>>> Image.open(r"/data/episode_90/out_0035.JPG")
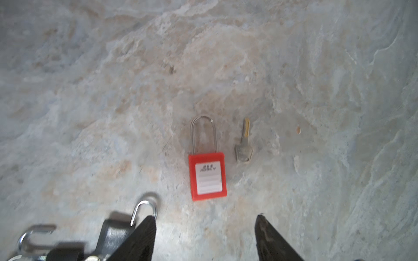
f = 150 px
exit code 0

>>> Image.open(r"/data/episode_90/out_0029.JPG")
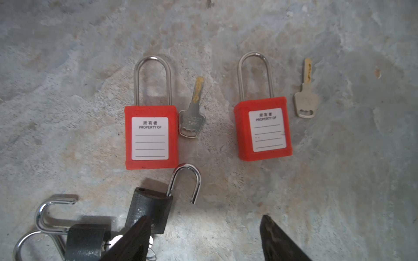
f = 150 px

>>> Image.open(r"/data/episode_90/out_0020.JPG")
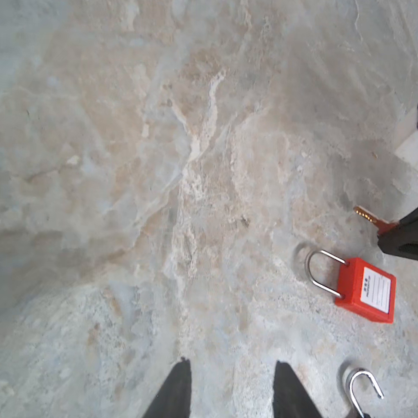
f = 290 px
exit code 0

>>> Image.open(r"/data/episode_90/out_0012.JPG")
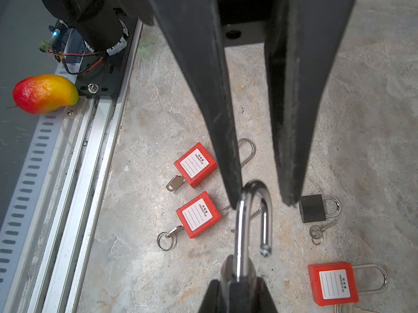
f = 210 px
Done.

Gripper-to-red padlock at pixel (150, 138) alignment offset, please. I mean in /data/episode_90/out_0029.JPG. The offset is 3.7 cm to the left and 3.8 cm up.
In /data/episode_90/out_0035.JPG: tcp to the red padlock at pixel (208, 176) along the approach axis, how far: 6.3 cm from the fingertips.
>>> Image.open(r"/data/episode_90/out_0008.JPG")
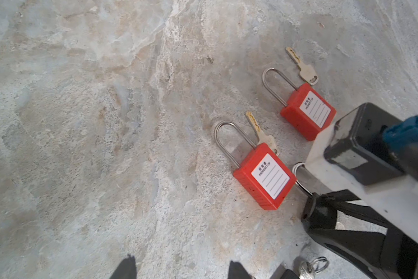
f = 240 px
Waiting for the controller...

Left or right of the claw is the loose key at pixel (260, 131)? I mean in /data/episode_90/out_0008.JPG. It's right for the loose key at pixel (260, 131).
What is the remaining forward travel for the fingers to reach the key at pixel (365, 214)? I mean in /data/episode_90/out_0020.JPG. Looks like 18.9 cm.
